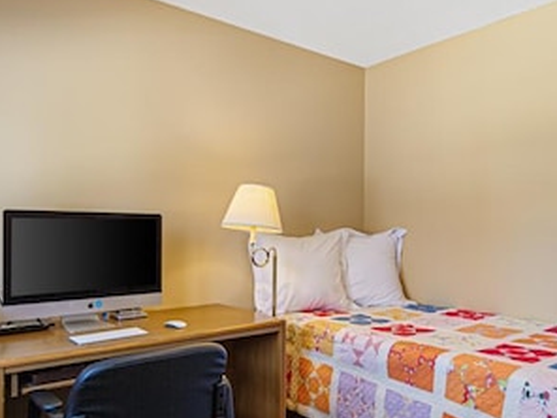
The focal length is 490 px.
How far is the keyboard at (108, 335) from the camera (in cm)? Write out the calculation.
Edges: (70, 341), (147, 331)
Actual span ≈ 28.7 cm
Span in pixels = √((147 - 70)² + (341 - 331)²) = 78 px
Distance from the camera = focal length × actual span / span in pixels = 490 × 28.7 / 78 = 180.3 cm
